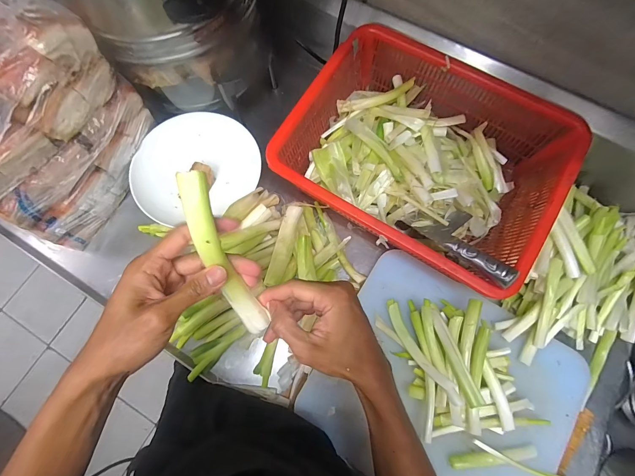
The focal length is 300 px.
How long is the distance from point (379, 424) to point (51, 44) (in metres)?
0.629

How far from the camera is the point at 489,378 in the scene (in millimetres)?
468

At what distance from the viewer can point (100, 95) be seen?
50.2cm

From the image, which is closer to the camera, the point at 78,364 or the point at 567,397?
the point at 78,364

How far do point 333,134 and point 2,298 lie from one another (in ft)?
5.907

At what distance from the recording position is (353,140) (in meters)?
0.583

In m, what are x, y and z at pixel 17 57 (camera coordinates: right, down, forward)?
(-0.396, -0.238, 0.408)

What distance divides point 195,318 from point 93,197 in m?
0.290

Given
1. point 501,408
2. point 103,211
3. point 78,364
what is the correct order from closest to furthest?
point 78,364
point 501,408
point 103,211

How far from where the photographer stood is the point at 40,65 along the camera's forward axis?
16.54 inches

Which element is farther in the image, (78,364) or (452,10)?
(452,10)

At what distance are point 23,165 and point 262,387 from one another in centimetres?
49.6

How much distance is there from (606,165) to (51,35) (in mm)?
941

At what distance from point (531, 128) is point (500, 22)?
0.184 m

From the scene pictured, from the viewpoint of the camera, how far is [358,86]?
0.638 metres

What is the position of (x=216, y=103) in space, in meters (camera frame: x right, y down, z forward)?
(-0.211, -0.283, 0.647)

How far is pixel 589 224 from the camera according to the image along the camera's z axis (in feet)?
1.618

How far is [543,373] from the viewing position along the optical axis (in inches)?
20.38

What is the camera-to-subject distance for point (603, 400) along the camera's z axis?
1.644 feet

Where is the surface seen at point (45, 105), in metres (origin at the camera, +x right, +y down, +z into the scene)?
(-0.389, -0.190, 0.440)

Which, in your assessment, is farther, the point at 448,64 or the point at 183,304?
the point at 448,64

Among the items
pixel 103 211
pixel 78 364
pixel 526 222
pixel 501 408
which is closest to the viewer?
pixel 78 364

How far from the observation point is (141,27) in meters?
0.519
